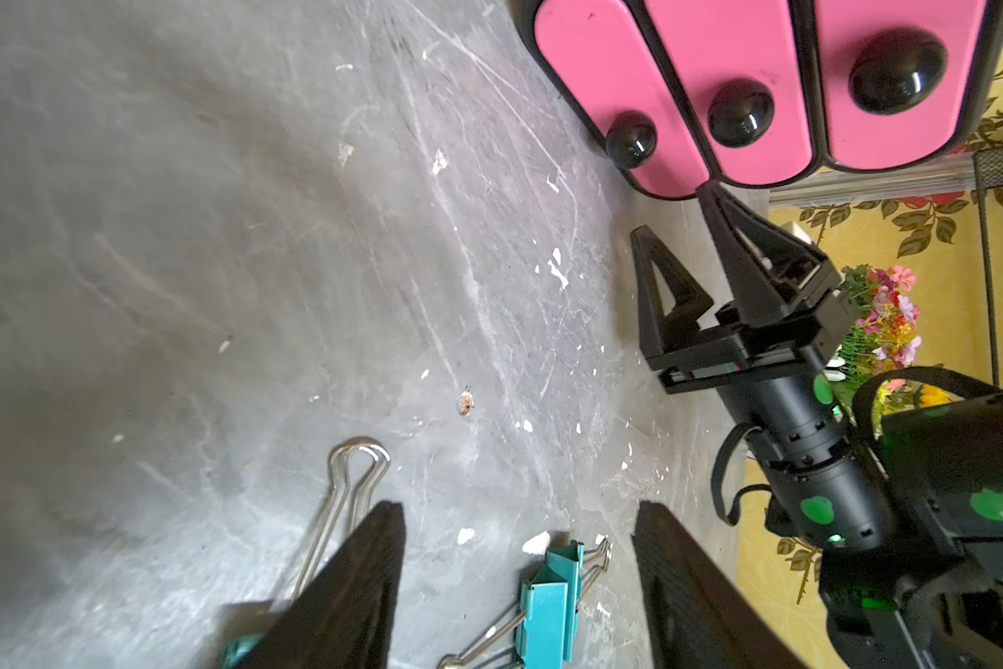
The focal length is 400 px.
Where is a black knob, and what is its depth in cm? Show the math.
Position in the image: (897, 70)
Edges: (867, 46), (927, 97)
Size in pixels = sqrt((927 - 867)^2 + (97 - 46)^2) = 79 px
Physical size: about 3.1 cm
Distance from the camera = focal length * physical size / size in pixels = 400 * 3.1 / 79 = 15.7 cm
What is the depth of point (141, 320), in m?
0.11
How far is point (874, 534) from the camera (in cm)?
22.0
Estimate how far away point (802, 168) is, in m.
0.25
